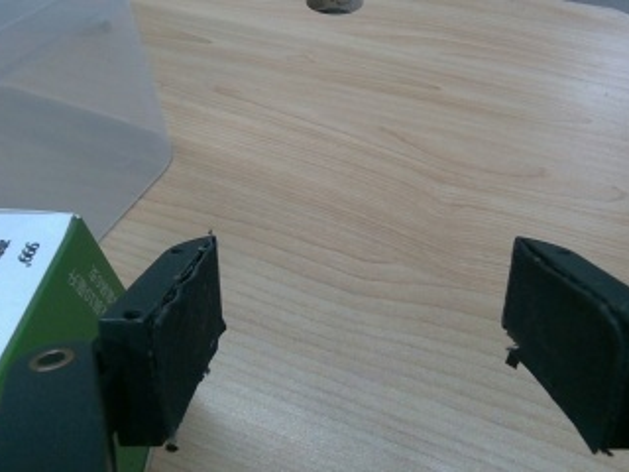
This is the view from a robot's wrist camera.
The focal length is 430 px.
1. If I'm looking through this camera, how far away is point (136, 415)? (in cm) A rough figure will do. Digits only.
7
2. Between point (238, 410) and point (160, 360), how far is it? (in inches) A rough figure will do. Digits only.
4
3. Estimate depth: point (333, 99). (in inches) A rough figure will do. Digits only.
11
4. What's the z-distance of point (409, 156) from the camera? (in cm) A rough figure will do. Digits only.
25
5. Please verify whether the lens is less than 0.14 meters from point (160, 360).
yes
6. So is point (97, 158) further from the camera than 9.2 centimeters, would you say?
yes
